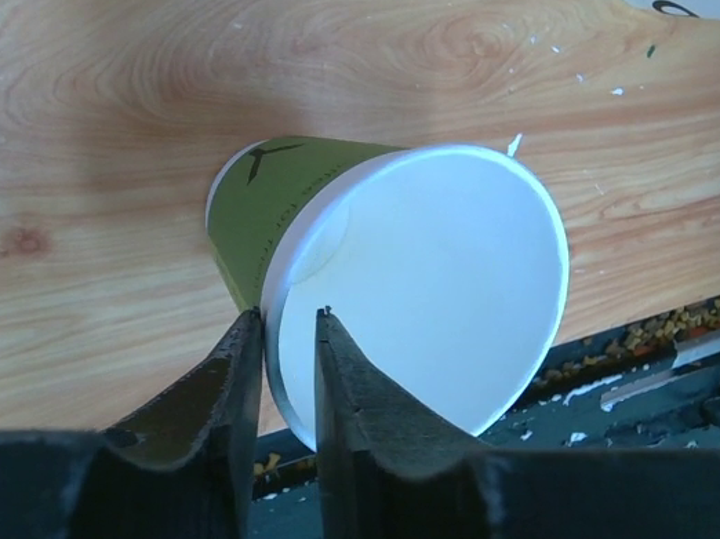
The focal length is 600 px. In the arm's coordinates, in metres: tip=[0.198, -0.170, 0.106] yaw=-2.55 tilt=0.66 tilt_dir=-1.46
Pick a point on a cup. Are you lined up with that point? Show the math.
Cup: at (406, 236)
Where the gripper would land if it went straight down: (230, 257)
Gap right in the image ~ 0.059 m
Gap up in the image ~ 0.006 m
Image right, in the arm's axes = (cos(yaw), sin(yaw)) = (cos(-2.55), sin(-2.55)) = (-0.830, -0.558)
Image up, in the arm's axes = (-sin(yaw), cos(yaw)) = (0.558, -0.830)
Move = gap right * image right + gap up * image up = 0.059 * (-0.830, -0.558) + 0.006 * (0.558, -0.830) = (-0.046, -0.038) m
Goal = tip + move = (0.198, -0.170) + (-0.046, -0.038) = (0.152, -0.208) m
Length of the move = sqrt((-0.046)**2 + (-0.038)**2) = 0.060 m
Lined up (within 0.02 m)? 0.060 >= 0.02, so no
